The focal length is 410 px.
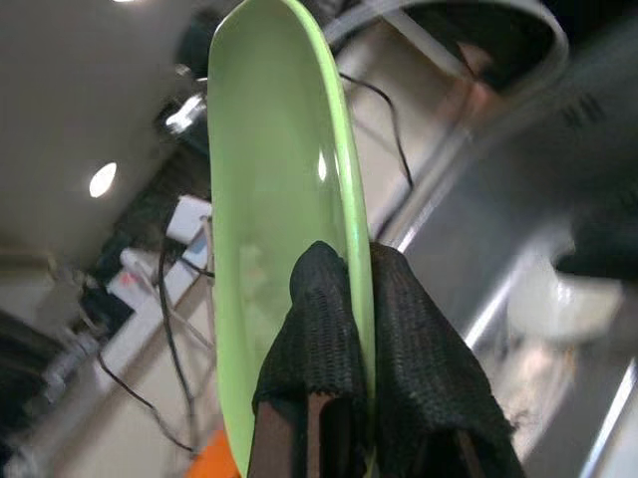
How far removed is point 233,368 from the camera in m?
0.223

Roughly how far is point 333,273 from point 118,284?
2.026ft

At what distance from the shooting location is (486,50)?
21.01 inches

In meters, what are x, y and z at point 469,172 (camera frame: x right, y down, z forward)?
(0.211, -0.106, 0.582)

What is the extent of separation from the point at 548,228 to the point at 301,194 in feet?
1.755

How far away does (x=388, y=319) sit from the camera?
0.219 feet

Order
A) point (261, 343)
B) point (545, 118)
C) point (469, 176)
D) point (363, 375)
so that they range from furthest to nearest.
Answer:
point (469, 176) → point (545, 118) → point (261, 343) → point (363, 375)

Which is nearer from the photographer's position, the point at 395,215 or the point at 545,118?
the point at 545,118

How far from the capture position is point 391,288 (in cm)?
7.1

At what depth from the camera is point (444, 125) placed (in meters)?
0.703

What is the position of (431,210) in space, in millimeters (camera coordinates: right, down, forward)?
(158, -51, 592)

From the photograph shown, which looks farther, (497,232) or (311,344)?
(497,232)

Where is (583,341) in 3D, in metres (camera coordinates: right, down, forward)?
(0.291, 0.107, 0.449)

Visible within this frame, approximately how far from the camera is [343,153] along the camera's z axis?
0.259 ft

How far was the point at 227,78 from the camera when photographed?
0.191 metres

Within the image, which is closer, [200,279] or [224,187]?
[224,187]

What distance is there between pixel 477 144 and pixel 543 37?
0.158m

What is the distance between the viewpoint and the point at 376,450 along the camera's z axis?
0.064 m

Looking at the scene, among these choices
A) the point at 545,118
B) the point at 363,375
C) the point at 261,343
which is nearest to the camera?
the point at 363,375

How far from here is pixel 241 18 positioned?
15.7 cm

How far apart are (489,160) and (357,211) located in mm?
553

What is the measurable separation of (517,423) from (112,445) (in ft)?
1.735

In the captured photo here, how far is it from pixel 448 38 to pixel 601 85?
225 mm
